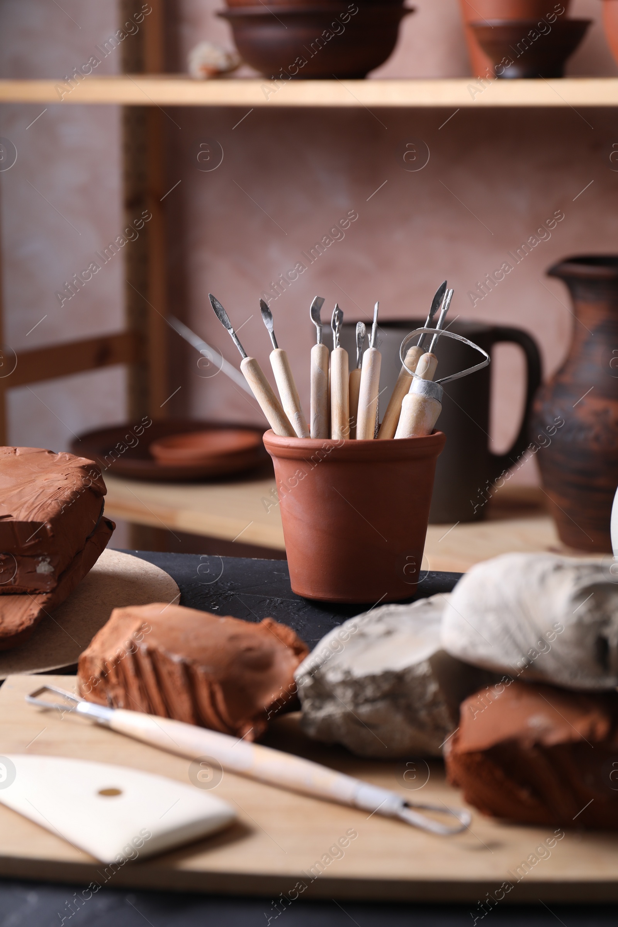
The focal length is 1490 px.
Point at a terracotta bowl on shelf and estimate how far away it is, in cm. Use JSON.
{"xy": [186, 462], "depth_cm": 135.3}
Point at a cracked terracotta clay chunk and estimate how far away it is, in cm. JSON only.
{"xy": [193, 668], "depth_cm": 67.5}
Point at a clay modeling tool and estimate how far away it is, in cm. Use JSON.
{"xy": [256, 762], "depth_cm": 65.3}
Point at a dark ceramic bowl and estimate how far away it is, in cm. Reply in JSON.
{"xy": [529, 45], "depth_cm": 113.2}
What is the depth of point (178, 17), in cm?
150.7
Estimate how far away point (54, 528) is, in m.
0.770
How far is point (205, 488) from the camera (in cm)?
136.3
